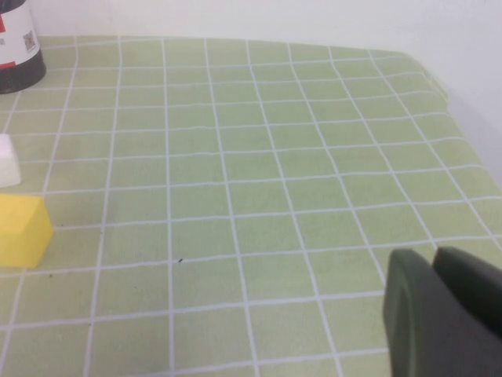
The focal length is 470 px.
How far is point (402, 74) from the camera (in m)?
0.559
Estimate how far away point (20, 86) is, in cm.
48.1
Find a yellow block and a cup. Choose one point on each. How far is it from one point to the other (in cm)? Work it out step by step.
Yellow block: at (23, 230), depth ≈ 30.3 cm
Cup: at (16, 47), depth ≈ 46.3 cm
Offset across the image ≈ 18.4 cm
Depth offset = 46.3 - 30.3 = 16.0 cm
Straight-line distance = √(offset across the image² + depth offset²) = √(18.4² + 16.0²) = 24.4 cm
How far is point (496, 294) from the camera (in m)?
0.091
